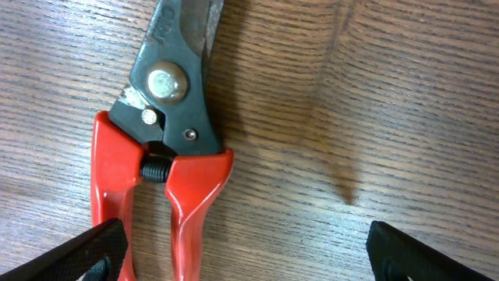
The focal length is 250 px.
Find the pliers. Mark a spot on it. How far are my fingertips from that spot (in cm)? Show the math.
Where the fingertips would meet: at (246, 232), depth ≈ 9.5 cm
Pliers: at (157, 144), depth ≈ 9.2 cm
Ahead = object depth - fingertip depth = 9.2 - 9.5 = -0.3 cm
Right of the fingertips ≈ -3.3 cm
Down from the fingertips ≈ -3.3 cm
Distance = √(ahead² + right² + down²) = √((-0.3)² + (-3.3)² + (-3.3)²) = 4.7 cm
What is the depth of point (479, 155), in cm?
9.7
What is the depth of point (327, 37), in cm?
8.5
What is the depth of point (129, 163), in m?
0.090
